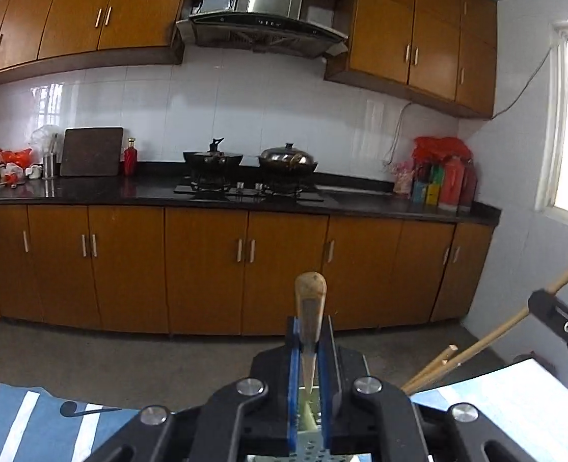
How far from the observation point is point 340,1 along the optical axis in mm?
1572

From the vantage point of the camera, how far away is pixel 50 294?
130.2cm

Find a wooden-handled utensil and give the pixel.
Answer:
(310, 297)

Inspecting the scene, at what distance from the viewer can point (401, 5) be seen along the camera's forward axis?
139.9cm

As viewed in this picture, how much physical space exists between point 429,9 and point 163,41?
5.074ft

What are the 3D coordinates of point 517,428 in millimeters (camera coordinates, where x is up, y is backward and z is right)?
(-380, -386, 447)

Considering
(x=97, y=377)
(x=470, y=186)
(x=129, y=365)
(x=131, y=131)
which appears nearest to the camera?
(x=97, y=377)

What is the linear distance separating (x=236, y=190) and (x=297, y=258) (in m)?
0.446

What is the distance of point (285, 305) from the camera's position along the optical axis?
1583 millimetres

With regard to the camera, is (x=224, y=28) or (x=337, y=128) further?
(x=337, y=128)

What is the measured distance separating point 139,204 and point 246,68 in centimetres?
106.1

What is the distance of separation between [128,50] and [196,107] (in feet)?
1.904

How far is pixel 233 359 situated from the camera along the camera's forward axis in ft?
4.838

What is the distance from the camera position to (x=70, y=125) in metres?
1.597

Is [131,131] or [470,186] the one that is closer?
[131,131]

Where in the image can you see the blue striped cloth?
(29, 432)

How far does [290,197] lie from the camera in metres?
1.540

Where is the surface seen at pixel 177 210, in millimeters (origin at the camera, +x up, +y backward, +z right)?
(92, -1332, -475)

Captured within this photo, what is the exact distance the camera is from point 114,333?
1503 millimetres
